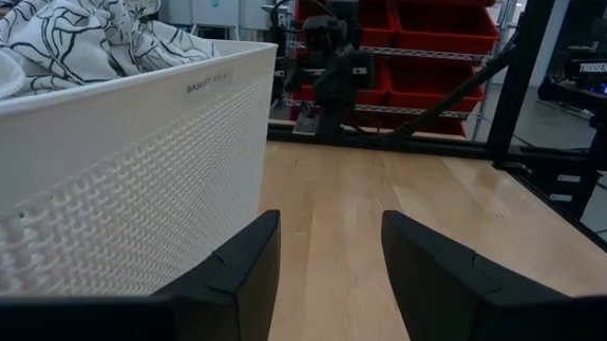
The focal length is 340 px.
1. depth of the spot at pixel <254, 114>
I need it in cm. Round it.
Maybe 30 centimetres.
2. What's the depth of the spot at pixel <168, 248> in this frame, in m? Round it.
Somewhere near 0.17 metres.
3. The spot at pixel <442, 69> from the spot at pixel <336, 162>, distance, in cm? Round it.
I get 43 centimetres.
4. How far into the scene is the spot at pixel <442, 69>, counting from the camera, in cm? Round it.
That's 86 centimetres.
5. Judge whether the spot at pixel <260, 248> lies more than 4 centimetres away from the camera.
Yes.
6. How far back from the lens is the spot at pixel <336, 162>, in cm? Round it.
The depth is 65 centimetres.
